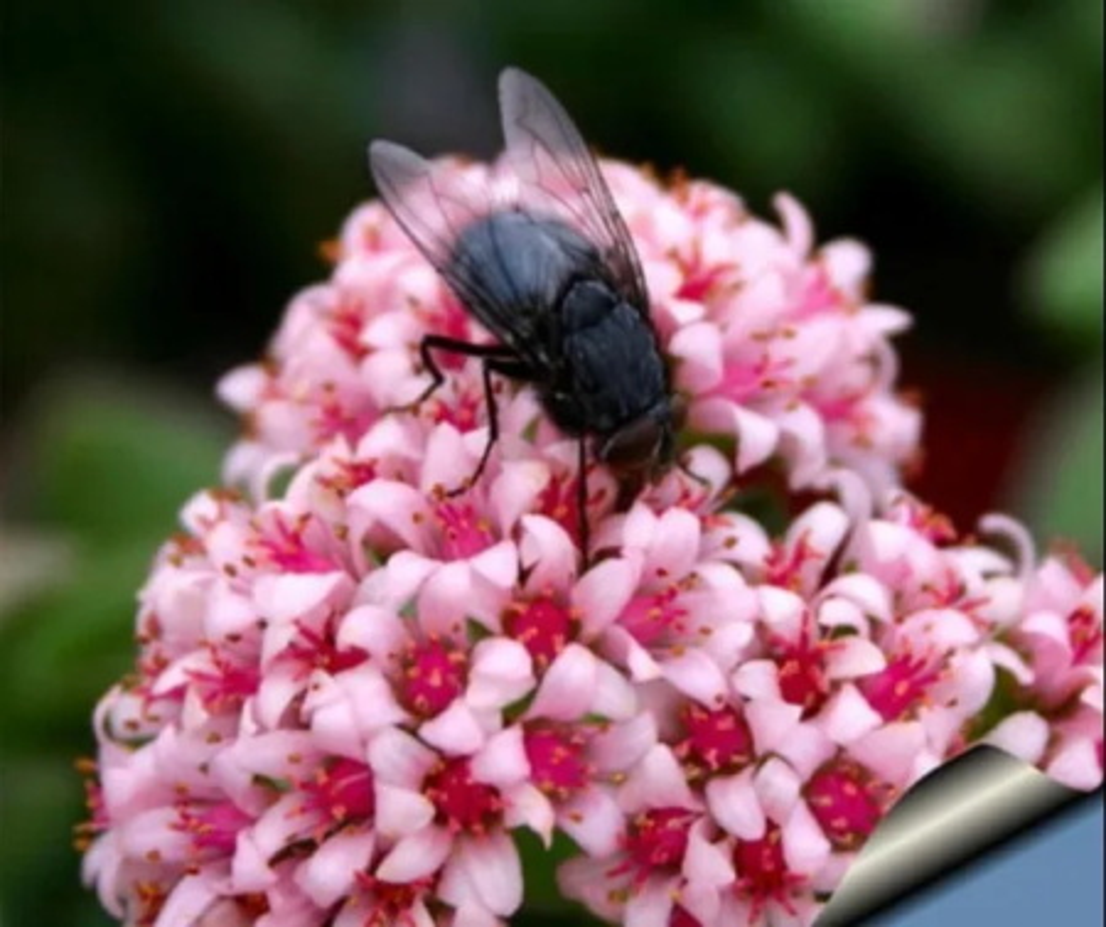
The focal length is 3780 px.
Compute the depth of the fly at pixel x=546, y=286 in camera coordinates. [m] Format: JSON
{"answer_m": 0.104}
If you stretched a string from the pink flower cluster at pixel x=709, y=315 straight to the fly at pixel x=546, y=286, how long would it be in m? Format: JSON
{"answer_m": 0.008}
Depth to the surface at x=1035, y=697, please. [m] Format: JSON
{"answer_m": 0.105}
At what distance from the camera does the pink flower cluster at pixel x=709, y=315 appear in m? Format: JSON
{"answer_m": 0.110}
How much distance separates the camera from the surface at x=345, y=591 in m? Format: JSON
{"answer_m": 0.100}
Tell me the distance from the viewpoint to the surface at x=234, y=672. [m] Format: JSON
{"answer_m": 0.100}
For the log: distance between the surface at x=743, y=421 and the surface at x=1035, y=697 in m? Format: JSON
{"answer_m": 0.011}
